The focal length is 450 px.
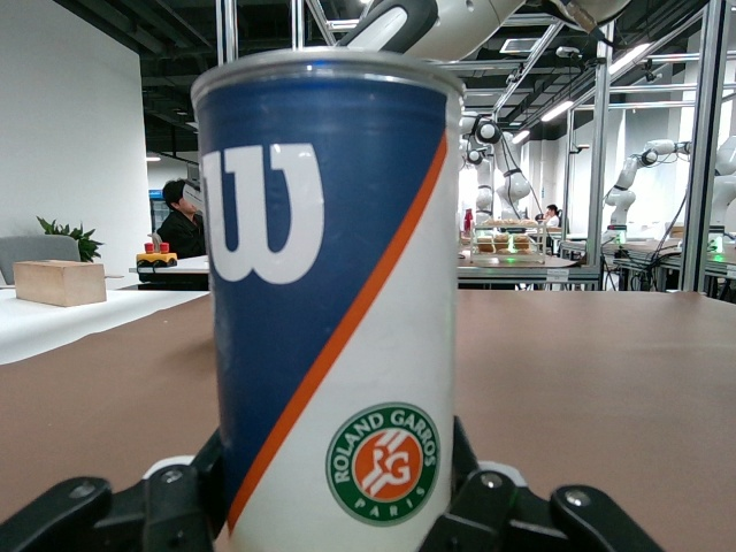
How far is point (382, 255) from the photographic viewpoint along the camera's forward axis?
9.5 cm

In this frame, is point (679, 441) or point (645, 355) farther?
point (645, 355)

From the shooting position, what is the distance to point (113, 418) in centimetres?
41.1

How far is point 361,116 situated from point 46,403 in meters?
0.51

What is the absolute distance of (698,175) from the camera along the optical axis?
3.583 ft

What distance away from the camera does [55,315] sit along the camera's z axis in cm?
89.7

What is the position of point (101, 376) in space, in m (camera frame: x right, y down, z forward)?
(-0.319, 0.113, 0.523)

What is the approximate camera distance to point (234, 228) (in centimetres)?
9.8

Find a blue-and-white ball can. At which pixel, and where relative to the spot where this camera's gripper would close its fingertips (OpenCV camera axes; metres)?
(334,286), offset (0.002, -0.061, -0.070)

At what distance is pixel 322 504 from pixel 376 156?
7.9 centimetres

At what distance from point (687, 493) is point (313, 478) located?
1.004ft

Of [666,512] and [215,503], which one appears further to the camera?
[666,512]

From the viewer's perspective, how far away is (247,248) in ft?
0.32

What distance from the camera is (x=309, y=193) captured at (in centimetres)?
9.1

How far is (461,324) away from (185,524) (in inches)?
28.02

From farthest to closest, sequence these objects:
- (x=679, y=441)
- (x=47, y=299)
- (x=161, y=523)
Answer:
(x=47, y=299) → (x=679, y=441) → (x=161, y=523)

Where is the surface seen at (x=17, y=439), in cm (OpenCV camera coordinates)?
(-29.7, 13.3, 37.2)

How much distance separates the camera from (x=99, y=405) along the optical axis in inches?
17.39
